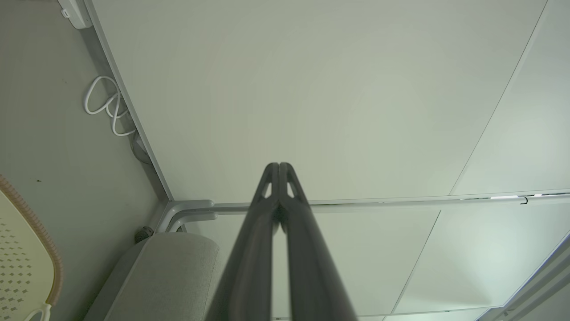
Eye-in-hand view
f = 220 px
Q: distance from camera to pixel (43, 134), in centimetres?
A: 46.5 centimetres.
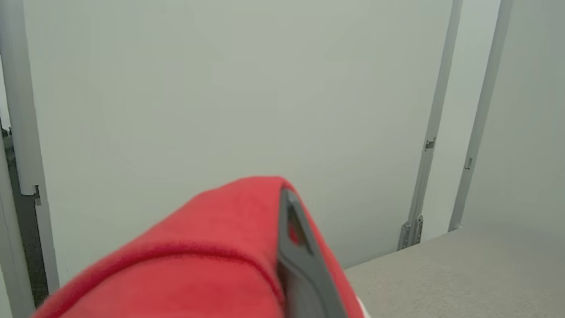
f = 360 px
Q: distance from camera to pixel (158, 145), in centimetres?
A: 61.7 centimetres.
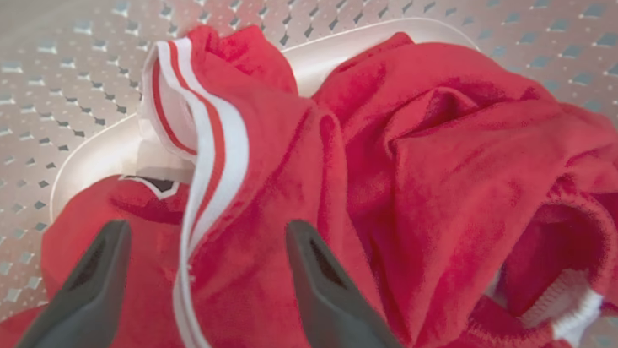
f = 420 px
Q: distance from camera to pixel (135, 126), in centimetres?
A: 19.3 centimetres.
